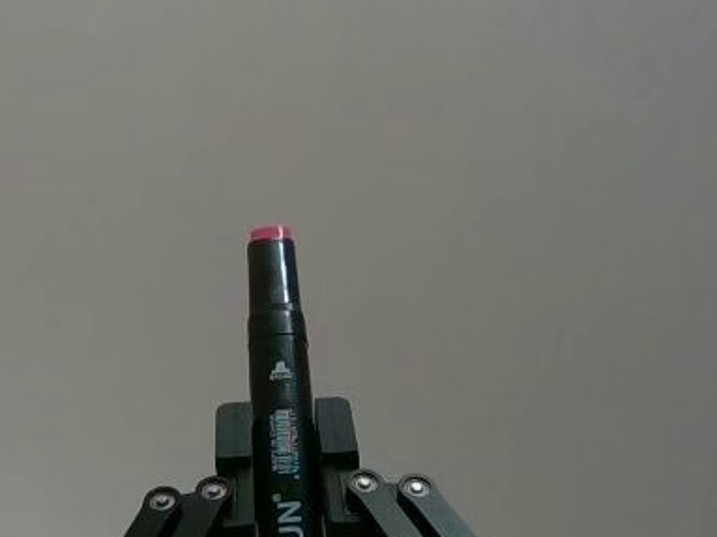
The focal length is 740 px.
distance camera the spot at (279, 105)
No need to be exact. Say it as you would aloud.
three hundred seventy-four millimetres
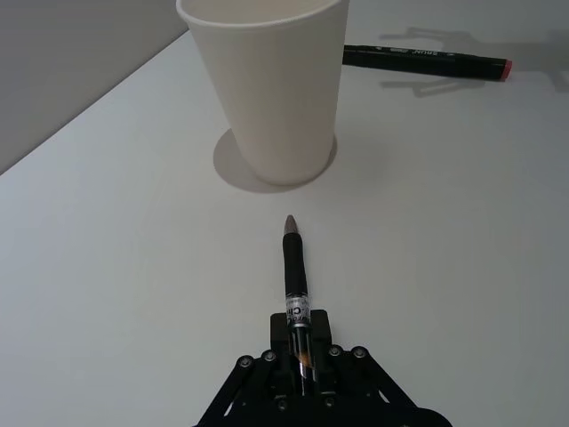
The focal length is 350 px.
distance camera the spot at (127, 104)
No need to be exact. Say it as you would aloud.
three hundred thirty-one millimetres
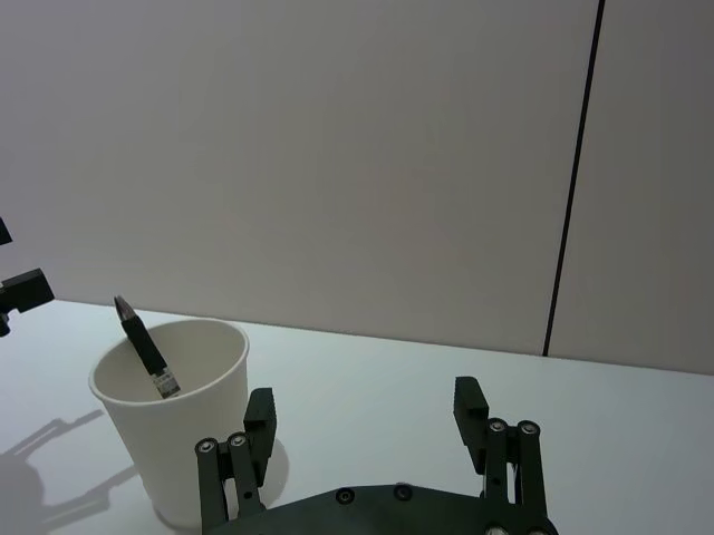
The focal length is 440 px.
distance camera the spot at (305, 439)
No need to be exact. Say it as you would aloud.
three hundred forty-seven millimetres
